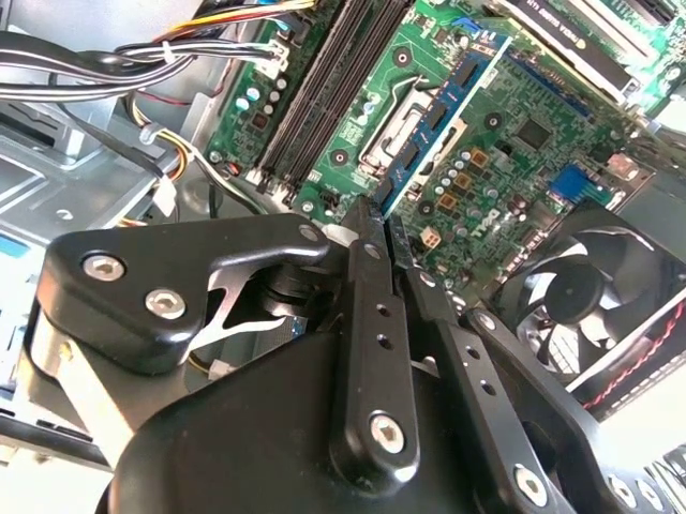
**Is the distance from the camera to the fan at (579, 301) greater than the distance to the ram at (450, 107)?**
Yep.

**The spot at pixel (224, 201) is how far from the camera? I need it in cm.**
31.8cm.

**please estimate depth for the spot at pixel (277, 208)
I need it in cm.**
32.0cm.

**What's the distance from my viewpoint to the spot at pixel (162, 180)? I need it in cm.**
23.2cm.

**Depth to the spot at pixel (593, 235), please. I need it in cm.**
24.6cm.

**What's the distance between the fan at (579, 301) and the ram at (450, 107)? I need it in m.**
0.142m.

